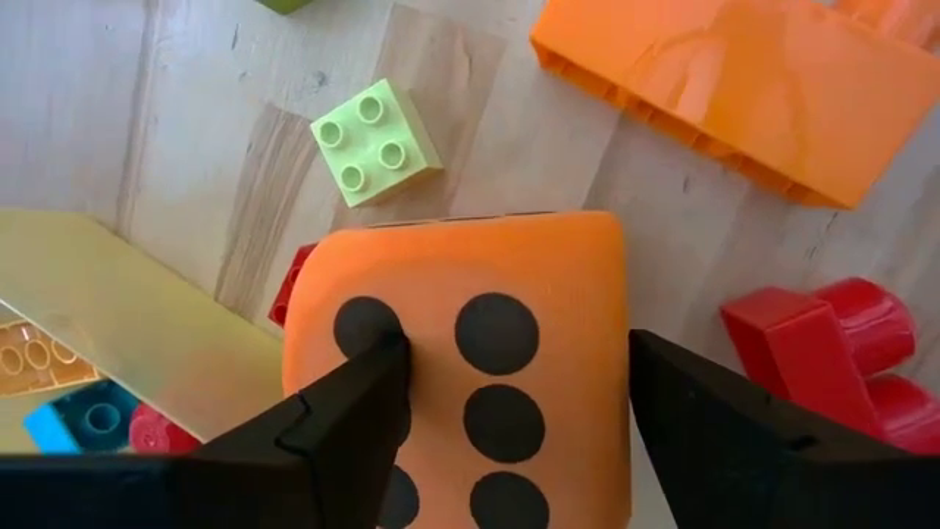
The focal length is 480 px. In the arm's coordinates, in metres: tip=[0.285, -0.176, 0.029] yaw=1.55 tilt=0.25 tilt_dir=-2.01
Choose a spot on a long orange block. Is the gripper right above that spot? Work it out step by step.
Long orange block: pixel (795, 93)
Going straight down, the gripper lands at: (518, 352)
Gap right in the picture ≈ 0.055 m
Gap up in the picture ≈ 0.056 m
Picture right, in the arm's axes = (cos(yaw), sin(yaw)) = (cos(1.55), sin(1.55)) = (0.021, 1.000)
Picture up, in the arm's axes = (-sin(yaw), cos(yaw)) = (-1.000, 0.021)
Move = gap right × picture right + gap up × picture up = 0.055 × (0.021, 1.000) + 0.056 × (-1.000, 0.021) = (-0.055, 0.056) m
Goal = tip + move = (0.285, -0.176) + (-0.055, 0.056) = (0.230, -0.120) m
Length of the move = √((-0.055)² + 0.056²) = 0.078 m
Lined up (within 0.02 m)? 0.078 ≥ 0.02, so no
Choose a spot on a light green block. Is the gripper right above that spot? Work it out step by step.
Light green block: pixel (376, 147)
Going straight down, the gripper lands at: (518, 352)
Gap right in the picture ≈ -0.046 m
Gap up in the picture ≈ 0.045 m
Picture right, in the arm's axes = (cos(yaw), sin(yaw)) = (cos(1.55), sin(1.55)) = (0.021, 1.000)
Picture up, in the arm's axes = (-sin(yaw), cos(yaw)) = (-1.000, 0.021)
Move = gap right × picture right + gap up × picture up = -0.046 × (0.021, 1.000) + 0.045 × (-1.000, 0.021) = (-0.046, -0.045) m
Goal = tip + move = (0.285, -0.176) + (-0.046, -0.045) = (0.239, -0.221) m
Length of the move = √((-0.046)² + (-0.045)²) = 0.064 m
Lined up (within 0.02 m)? 0.064 ≥ 0.02, so no
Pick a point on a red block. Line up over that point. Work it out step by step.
Red block: pixel (820, 340)
Going straight down, the gripper lands at: (518, 352)
Gap right in the picture ≈ 0.068 m
Gap up in the picture ≈ 0.002 m
Picture right, in the arm's axes = (cos(yaw), sin(yaw)) = (cos(1.55), sin(1.55)) = (0.021, 1.000)
Picture up, in the arm's axes = (-sin(yaw), cos(yaw)) = (-1.000, 0.021)
Move = gap right × picture right + gap up × picture up = 0.068 × (0.021, 1.000) + 0.002 × (-1.000, 0.021) = (-0.001, 0.068) m
Goal = tip + move = (0.285, -0.176) + (-0.001, 0.068) = (0.284, -0.108) m
Length of the move = √((-0.001)² + 0.068²) = 0.068 m
Lined up already (within 0.02 m)? 0.068 ≥ 0.02, so no
